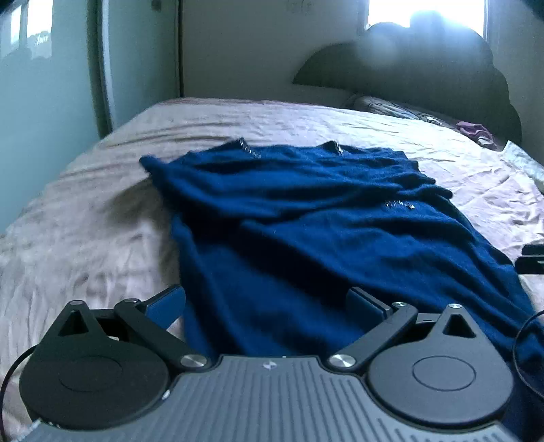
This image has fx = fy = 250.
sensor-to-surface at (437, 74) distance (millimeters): 1187
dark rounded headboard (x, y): (424, 74)
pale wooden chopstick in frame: 0.
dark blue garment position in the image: (306, 221)
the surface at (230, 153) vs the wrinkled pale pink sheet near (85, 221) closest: wrinkled pale pink sheet near (85, 221)
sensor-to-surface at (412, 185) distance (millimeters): 343
